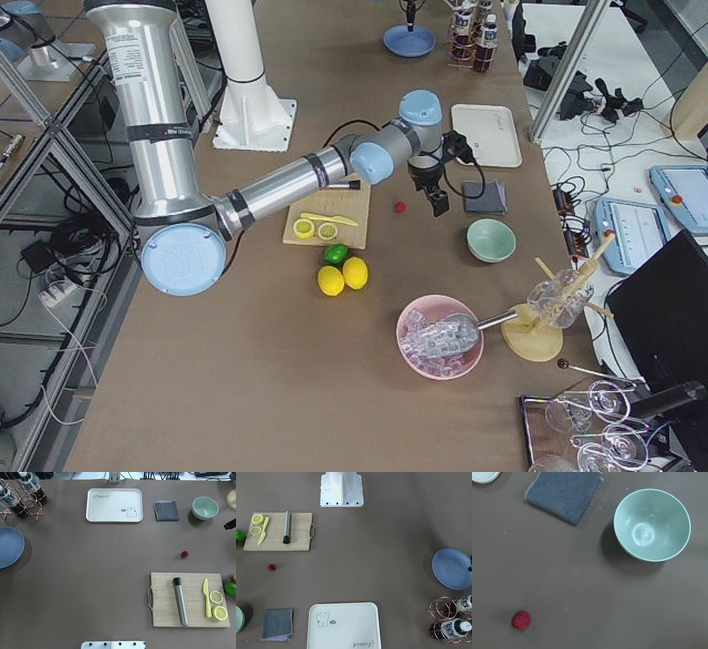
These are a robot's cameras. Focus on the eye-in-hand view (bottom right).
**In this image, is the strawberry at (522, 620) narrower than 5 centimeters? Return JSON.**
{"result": true}

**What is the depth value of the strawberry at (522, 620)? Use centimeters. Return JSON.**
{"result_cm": 31.6}

